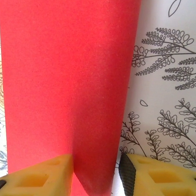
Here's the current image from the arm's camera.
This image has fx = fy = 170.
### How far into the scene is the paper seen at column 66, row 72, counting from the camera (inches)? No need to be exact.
3 in

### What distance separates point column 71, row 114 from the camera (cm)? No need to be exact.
9 cm

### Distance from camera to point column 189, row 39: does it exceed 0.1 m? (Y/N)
N

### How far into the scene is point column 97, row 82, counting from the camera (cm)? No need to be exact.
8 cm

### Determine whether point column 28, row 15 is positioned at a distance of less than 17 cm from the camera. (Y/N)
Y

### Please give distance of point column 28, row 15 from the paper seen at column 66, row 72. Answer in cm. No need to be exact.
4 cm

